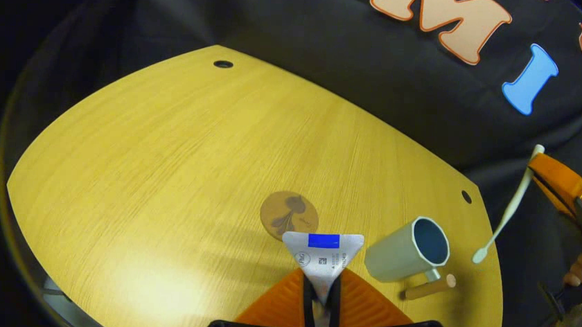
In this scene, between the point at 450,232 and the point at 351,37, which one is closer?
the point at 450,232

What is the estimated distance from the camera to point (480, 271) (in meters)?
0.326

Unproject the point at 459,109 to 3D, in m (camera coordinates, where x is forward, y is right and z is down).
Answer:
(0.545, 0.531, -0.214)

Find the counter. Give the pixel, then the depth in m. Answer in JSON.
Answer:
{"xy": [160, 154], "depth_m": 0.285}

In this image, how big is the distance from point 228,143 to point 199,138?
0.166ft

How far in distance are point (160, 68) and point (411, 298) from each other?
0.759 metres

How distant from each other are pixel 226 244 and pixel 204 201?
69 millimetres

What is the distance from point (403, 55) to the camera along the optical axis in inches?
20.00

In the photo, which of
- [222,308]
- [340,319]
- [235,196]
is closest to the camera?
[340,319]

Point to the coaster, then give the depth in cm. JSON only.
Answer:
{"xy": [289, 213], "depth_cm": 29.1}

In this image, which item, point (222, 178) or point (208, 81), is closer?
point (222, 178)

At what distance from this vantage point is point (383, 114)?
66.0 cm

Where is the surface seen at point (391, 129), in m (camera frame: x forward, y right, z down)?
(0.673, 0.326, -0.135)

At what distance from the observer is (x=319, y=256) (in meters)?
0.123

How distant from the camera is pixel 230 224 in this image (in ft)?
0.826

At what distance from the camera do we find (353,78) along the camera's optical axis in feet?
2.019

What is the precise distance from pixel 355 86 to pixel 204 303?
2.272 feet

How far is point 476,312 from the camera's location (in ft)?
0.753

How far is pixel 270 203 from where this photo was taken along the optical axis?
0.964 feet

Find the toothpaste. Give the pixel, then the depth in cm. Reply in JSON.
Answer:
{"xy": [323, 255], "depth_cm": 12.4}

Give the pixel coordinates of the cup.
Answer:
(407, 251)
